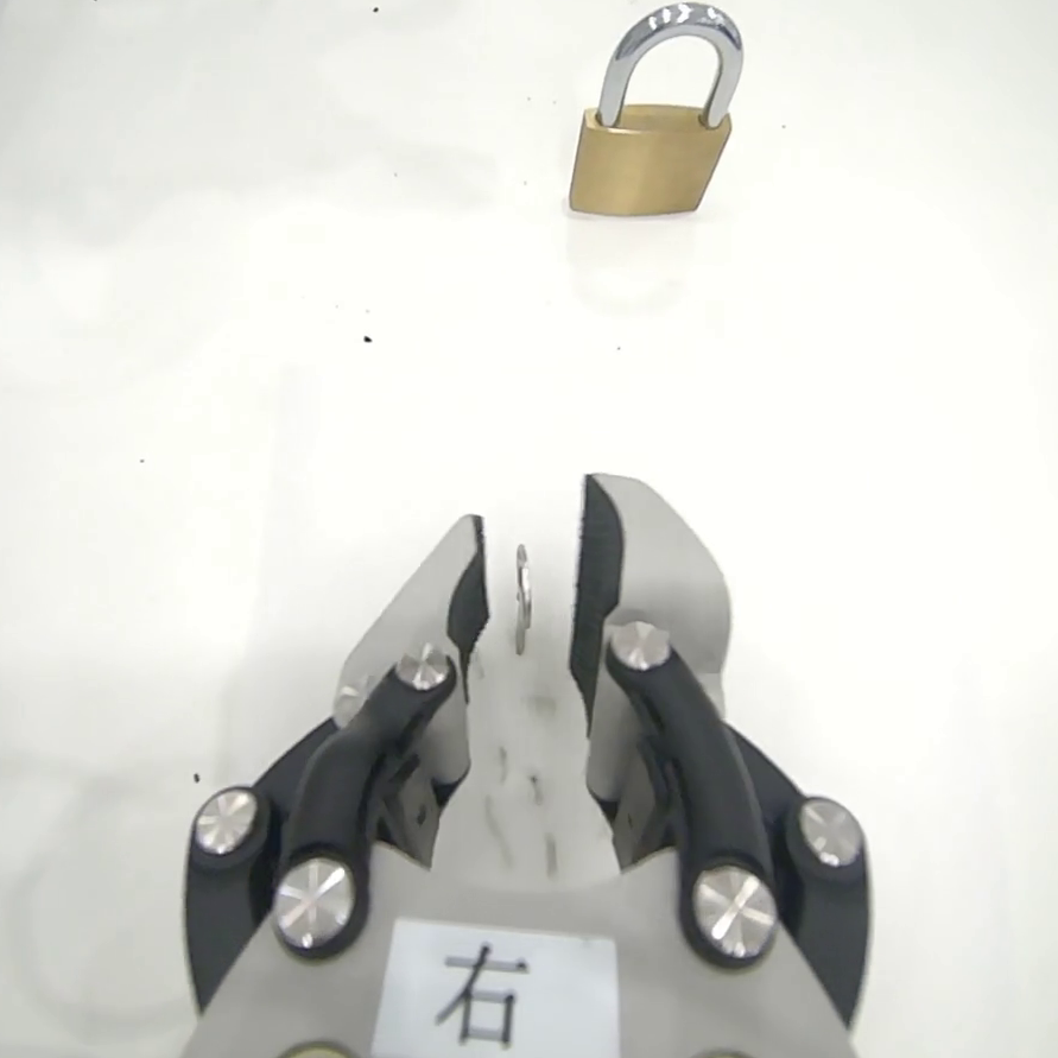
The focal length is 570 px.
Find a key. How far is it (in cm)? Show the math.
Pixel: (523, 604)
Endpoints: (523, 544), (523, 653)
Size in the image = 653 − 544 = 109 px
Physical size ≈ 2.9 cm
Distance = focal length × physical size ÷ size in the image = 570 × 2.9 ÷ 109 = 15.2 cm
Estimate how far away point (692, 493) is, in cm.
16.4
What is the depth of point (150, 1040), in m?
0.12
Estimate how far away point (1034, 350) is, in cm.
18.2
